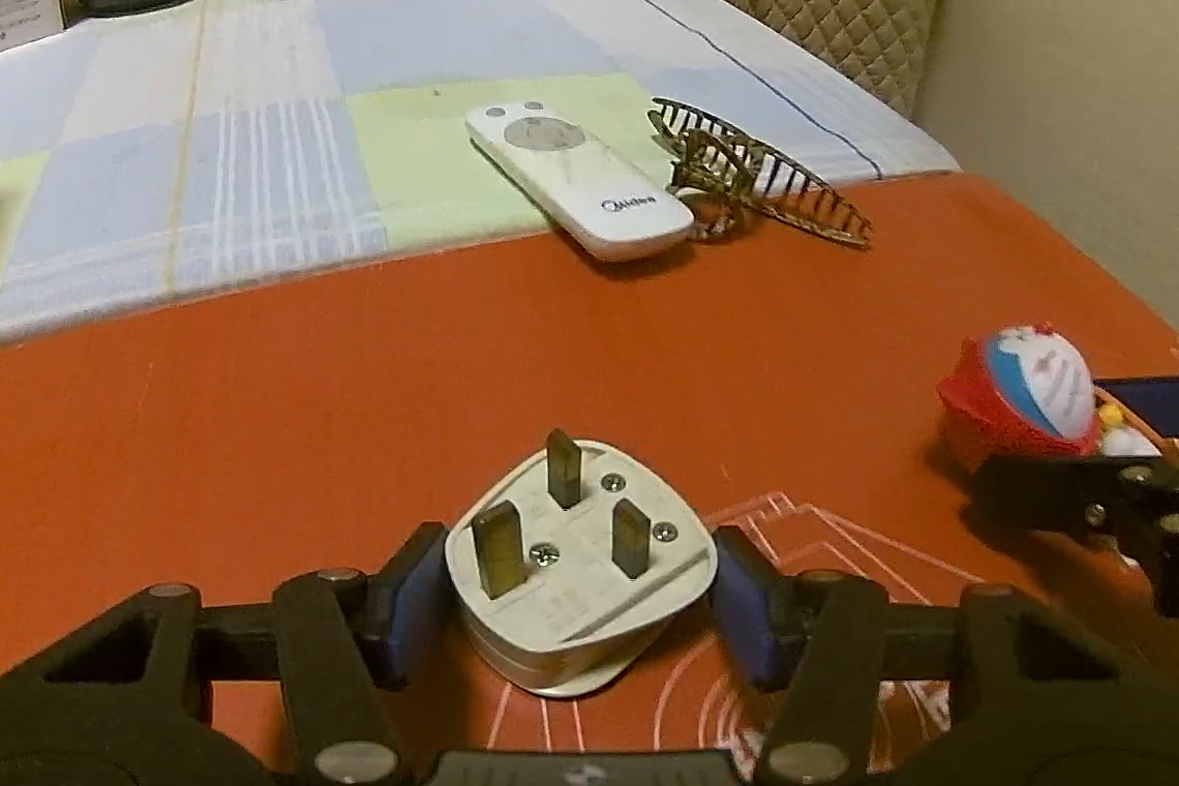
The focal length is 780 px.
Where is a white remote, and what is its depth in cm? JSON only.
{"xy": [577, 184], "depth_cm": 26.6}
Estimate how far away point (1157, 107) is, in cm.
61.7
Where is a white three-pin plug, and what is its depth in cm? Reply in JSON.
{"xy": [577, 587], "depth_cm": 13.9}
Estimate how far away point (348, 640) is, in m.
0.08
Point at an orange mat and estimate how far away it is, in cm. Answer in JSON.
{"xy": [190, 442], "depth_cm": 18.6}
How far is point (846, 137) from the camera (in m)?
0.36
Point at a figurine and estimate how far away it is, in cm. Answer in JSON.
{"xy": [1023, 389], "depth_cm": 17.3}
